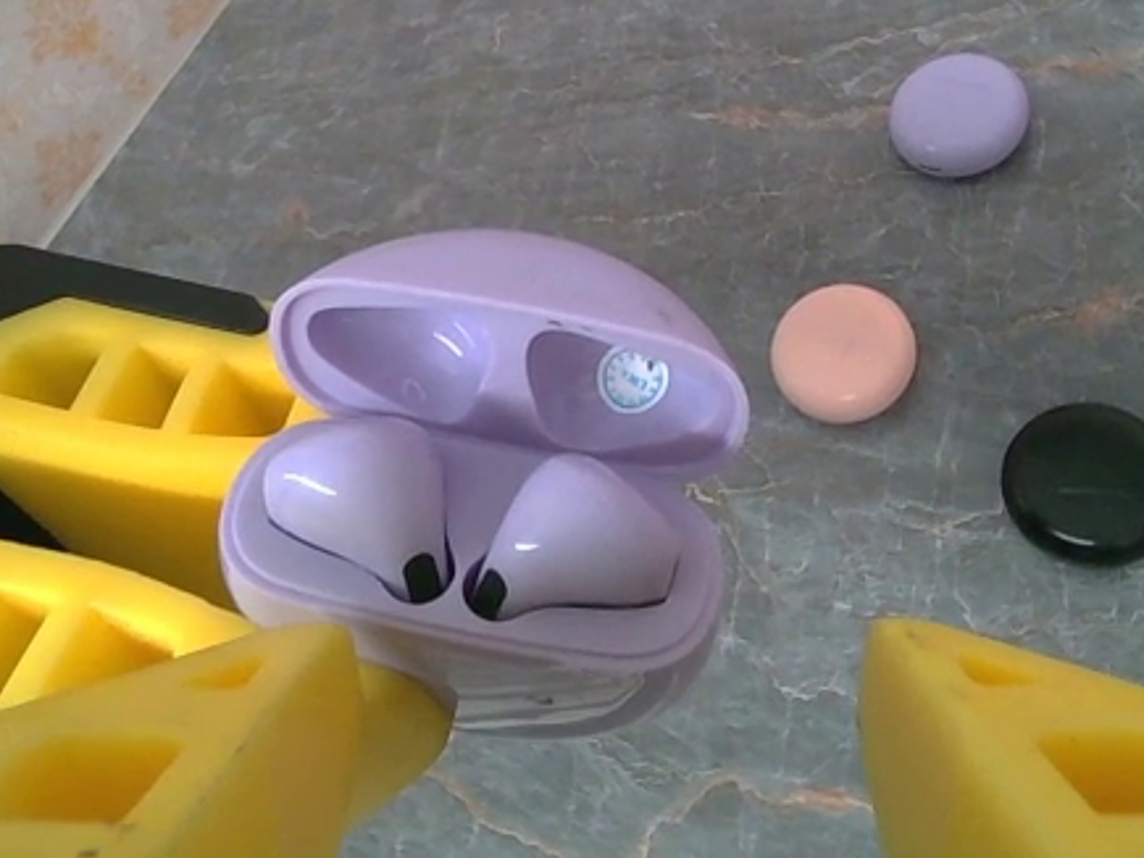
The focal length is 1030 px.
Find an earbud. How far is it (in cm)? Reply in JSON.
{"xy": [582, 543], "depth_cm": 9.1}
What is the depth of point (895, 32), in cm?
42.5
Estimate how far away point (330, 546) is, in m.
0.093
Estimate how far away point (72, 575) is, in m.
0.101
